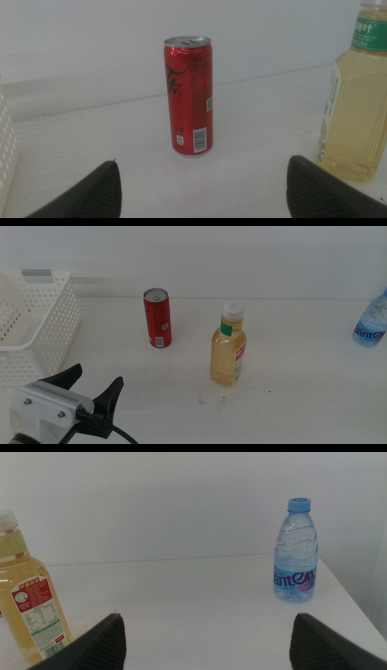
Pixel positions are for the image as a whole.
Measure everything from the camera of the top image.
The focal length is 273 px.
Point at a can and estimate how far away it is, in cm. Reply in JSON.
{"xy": [189, 96], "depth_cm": 30.7}
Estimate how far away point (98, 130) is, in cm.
42.7
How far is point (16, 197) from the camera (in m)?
0.308
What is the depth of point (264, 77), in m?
0.591
